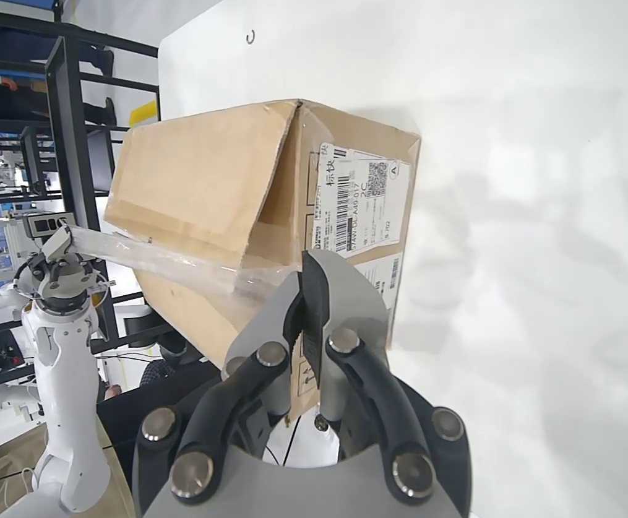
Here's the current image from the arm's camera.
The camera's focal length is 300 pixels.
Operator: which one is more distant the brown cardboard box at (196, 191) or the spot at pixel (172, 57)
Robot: the spot at pixel (172, 57)
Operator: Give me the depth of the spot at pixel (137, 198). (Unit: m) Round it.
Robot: 0.31 m
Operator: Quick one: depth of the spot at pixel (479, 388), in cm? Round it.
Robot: 28 cm
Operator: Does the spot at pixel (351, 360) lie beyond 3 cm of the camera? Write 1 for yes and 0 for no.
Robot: 1
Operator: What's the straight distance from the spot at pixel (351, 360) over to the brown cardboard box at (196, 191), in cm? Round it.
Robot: 20 cm
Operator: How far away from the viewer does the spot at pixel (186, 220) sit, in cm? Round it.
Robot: 24 cm
